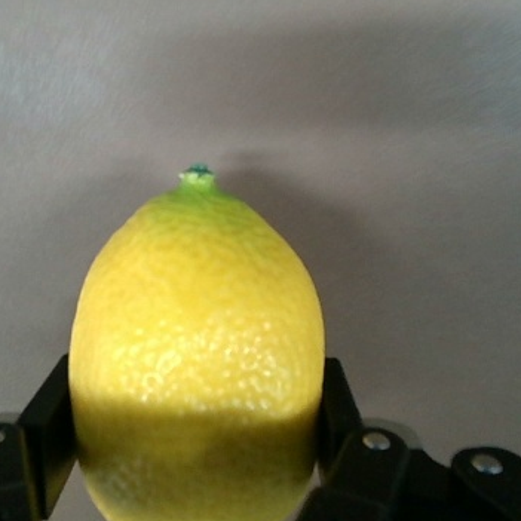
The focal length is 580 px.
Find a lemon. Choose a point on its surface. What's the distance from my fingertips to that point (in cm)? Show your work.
Where the fingertips would meet: at (200, 400), depth ≈ 16.4 cm
Lemon: at (196, 340), depth ≈ 11.9 cm
Ahead = object depth - fingertip depth = 11.9 - 16.4 = -4.5 cm
Right of the fingertips ≈ 0.2 cm
Down from the fingertips ≈ -3.0 cm
Straight-line distance = √(ahead² + right² + down²) = √((-4.5)² + 0.2² + (-3.0)²) = 5.4 cm
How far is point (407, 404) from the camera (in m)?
0.19
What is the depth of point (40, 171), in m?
0.18
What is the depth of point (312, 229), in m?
0.18
